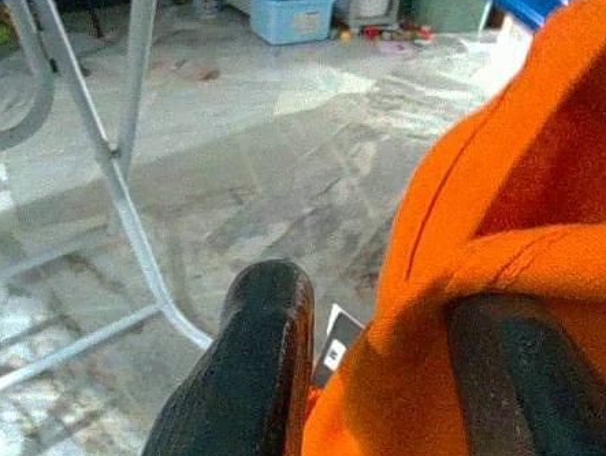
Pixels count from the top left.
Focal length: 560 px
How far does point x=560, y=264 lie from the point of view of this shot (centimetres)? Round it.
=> 7 cm
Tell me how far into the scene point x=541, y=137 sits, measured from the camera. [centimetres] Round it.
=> 9 cm
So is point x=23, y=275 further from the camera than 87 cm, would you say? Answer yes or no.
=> yes
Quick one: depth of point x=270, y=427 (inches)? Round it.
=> 2 in
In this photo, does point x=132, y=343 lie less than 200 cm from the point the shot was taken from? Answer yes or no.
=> yes
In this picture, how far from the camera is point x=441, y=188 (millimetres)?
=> 100 mm
